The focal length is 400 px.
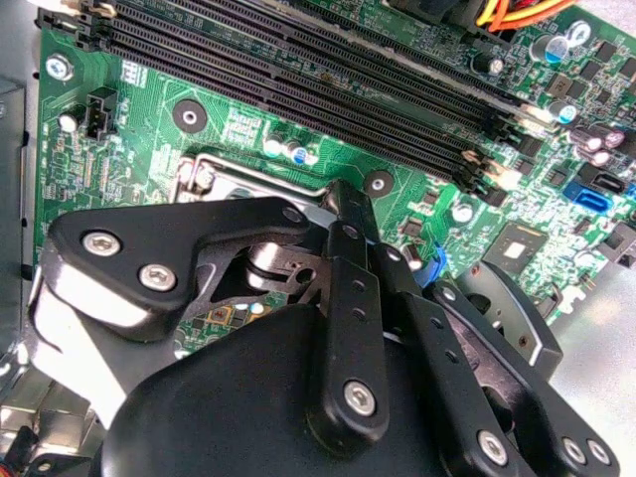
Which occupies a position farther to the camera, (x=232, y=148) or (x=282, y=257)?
(x=232, y=148)

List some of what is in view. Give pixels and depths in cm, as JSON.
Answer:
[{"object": "green motherboard", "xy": [150, 148], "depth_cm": 14.5}]

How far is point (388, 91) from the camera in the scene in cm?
13.4

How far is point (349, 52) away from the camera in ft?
0.410

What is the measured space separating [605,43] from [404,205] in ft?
0.285

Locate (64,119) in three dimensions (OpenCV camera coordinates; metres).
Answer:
(-0.083, -0.038, 0.127)

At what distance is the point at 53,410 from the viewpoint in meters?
0.175

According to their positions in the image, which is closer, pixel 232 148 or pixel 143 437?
pixel 143 437

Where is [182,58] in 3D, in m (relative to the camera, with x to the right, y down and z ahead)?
(-0.043, -0.057, 0.126)

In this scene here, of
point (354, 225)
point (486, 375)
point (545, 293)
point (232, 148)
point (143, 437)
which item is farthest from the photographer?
point (545, 293)

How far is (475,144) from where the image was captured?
0.492 ft

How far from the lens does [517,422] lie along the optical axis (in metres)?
0.094

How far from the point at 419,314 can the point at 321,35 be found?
0.292 ft

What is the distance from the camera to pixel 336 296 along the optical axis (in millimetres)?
87

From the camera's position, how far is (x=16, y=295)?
184mm

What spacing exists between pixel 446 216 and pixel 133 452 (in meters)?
0.144

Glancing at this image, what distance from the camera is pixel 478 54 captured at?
132 mm

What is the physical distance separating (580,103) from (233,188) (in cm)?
13.3
